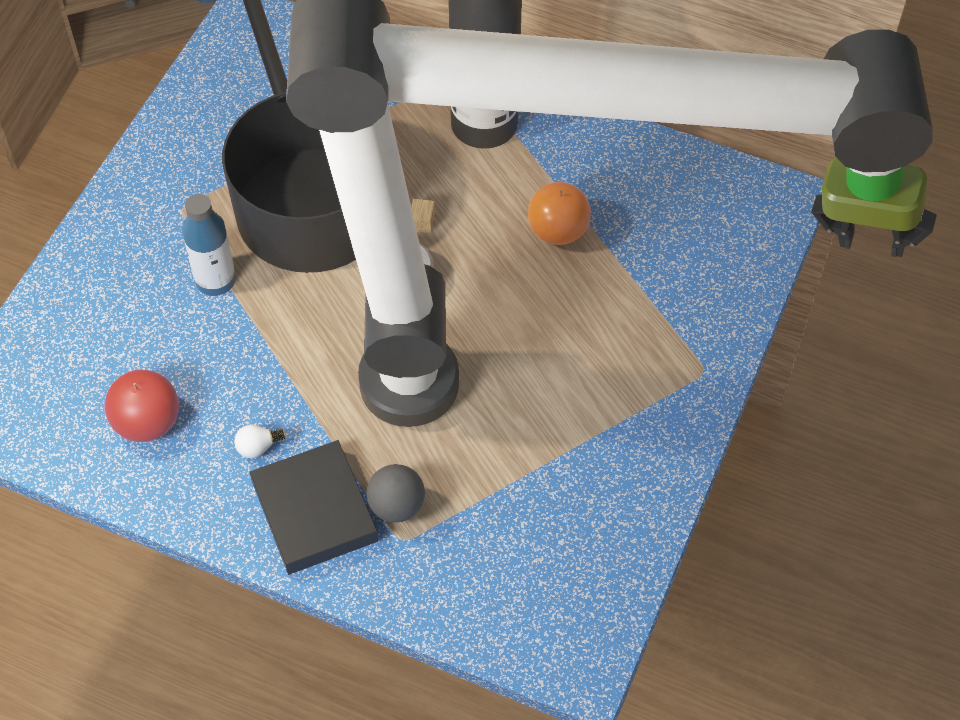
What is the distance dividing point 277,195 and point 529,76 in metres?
0.712

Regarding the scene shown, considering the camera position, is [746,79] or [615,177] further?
[615,177]

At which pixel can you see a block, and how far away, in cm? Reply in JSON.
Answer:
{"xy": [423, 214], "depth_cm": 209.7}

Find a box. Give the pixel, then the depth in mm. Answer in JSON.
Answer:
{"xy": [313, 507], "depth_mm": 1880}

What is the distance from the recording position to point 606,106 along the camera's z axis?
1.515m

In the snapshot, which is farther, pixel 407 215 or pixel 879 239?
pixel 879 239

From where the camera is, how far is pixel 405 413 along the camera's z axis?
1938mm

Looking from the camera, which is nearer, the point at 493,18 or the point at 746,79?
the point at 746,79

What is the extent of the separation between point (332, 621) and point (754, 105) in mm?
743

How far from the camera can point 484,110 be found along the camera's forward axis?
2.119 meters

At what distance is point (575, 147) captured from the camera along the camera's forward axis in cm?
218.5

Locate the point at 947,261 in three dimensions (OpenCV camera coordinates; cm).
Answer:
(83.3, -17.6, 299.7)

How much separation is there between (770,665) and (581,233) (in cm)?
87.9

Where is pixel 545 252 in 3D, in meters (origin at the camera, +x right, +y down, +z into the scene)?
(0.082, -0.134, 2.097)

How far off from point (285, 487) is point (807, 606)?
108.2cm

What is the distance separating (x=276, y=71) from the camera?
6.867 ft

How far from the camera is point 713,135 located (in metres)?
2.343

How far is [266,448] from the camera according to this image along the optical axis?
1929 millimetres

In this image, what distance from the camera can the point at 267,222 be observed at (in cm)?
200.2
